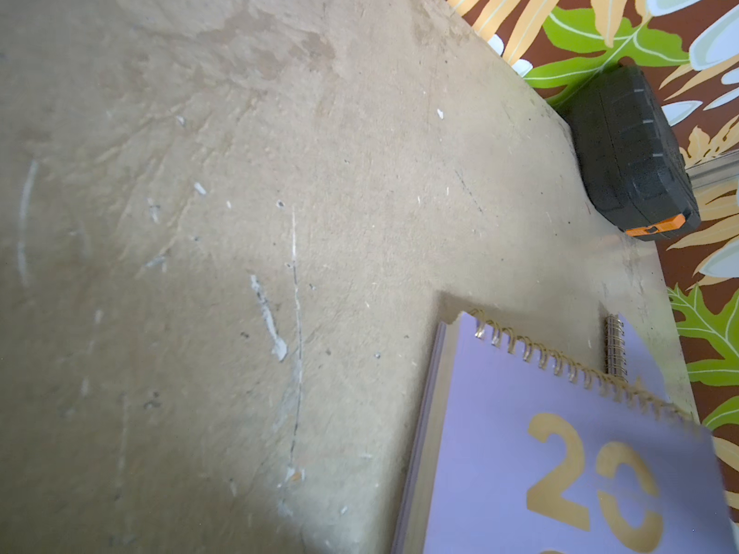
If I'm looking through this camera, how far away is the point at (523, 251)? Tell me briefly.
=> 21.3 cm or so.
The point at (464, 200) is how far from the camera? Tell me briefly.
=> Approximately 18.4 cm.
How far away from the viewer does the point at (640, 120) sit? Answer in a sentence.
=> It's roughly 29.7 cm from the lens.
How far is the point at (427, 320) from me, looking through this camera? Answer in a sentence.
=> Its depth is about 14.2 cm.
